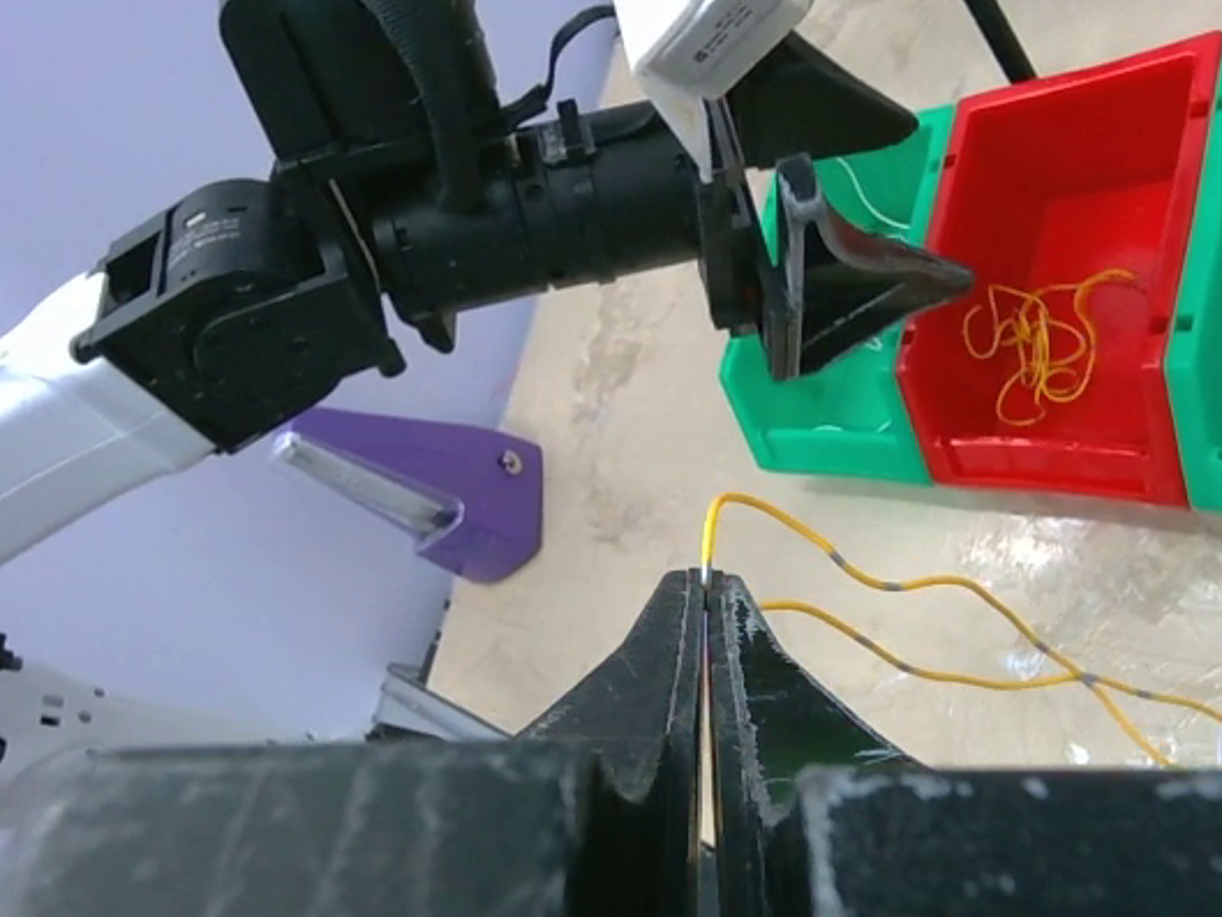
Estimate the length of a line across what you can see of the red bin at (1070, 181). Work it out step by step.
Actual size ≈ 18.0 cm
Edge pixels: (1037, 489), (1070, 75)
Size in pixels = √((1070 − 1037)² + (489 − 75)²) = 415 px
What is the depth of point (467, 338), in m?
0.884
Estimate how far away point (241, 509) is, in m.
0.760
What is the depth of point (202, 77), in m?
0.721
